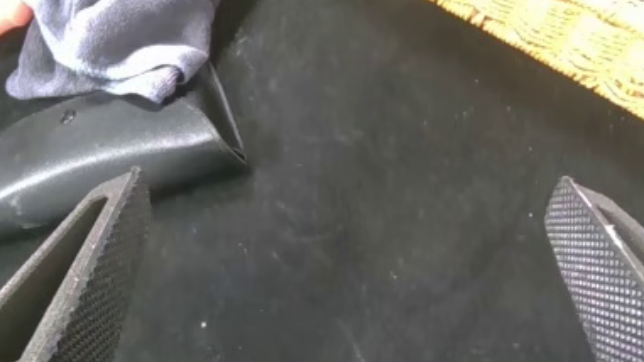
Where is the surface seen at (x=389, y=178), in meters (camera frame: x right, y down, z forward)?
(0.037, -0.001, 0.301)

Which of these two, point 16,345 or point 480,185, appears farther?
point 480,185

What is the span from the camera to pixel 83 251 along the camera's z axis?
0.100 meters

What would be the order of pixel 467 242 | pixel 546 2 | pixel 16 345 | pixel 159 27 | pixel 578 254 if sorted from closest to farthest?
pixel 16 345 → pixel 578 254 → pixel 546 2 → pixel 467 242 → pixel 159 27

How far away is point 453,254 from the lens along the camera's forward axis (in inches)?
11.18

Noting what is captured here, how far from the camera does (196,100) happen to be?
307 mm

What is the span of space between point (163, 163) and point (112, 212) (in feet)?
0.614

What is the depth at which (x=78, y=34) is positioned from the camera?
0.296 meters

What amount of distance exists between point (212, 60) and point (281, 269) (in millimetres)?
137

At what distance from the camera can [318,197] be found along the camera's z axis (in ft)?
1.000

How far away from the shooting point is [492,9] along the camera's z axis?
296 mm

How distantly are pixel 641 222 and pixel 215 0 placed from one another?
0.865ft

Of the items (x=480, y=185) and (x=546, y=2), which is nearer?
(x=546, y=2)

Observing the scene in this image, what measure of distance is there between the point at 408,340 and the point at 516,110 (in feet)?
0.444

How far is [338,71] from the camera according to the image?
324 millimetres

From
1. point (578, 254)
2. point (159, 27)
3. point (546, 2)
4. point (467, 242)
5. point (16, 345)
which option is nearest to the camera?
point (16, 345)

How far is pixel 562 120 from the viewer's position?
295 mm

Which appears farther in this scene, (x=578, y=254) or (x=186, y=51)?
(x=186, y=51)

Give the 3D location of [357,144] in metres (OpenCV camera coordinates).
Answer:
(0.020, -0.020, 0.310)

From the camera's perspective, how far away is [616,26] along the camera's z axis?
0.796 feet

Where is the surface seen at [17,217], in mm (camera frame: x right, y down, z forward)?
(-171, 20, 302)

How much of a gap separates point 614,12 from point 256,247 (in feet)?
0.665

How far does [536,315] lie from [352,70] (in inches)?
6.54
